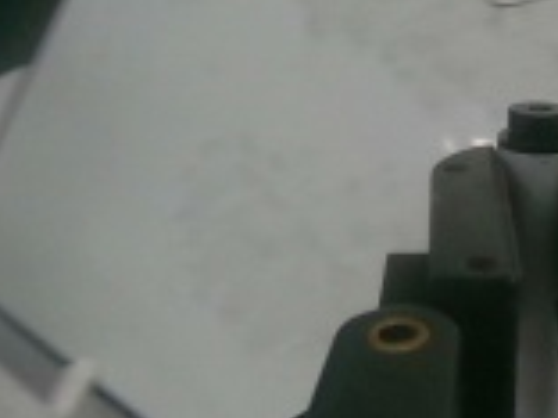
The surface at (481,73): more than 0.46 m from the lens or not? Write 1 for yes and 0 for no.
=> 0
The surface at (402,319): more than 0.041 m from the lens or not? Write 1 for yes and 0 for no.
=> 1
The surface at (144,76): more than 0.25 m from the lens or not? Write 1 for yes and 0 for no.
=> 1
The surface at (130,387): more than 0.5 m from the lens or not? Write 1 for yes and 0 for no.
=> 0
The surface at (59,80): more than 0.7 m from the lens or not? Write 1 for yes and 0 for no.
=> 0
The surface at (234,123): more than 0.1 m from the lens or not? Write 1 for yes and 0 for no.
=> 1
